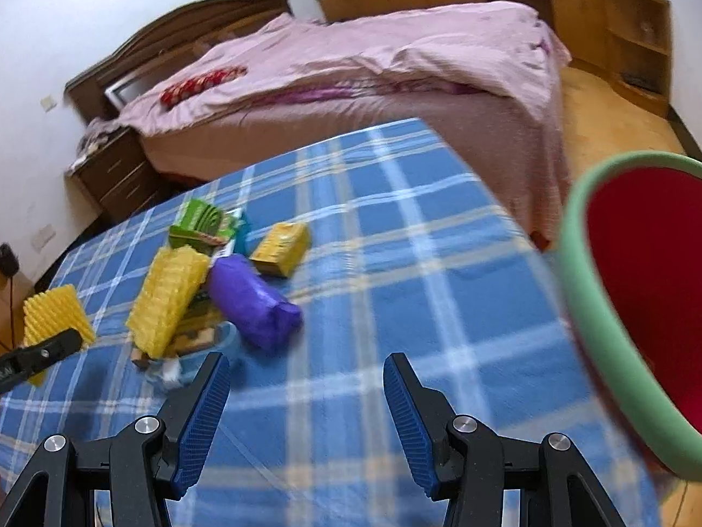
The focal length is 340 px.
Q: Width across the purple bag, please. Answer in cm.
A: 3.2 cm
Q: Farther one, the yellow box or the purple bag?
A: The yellow box
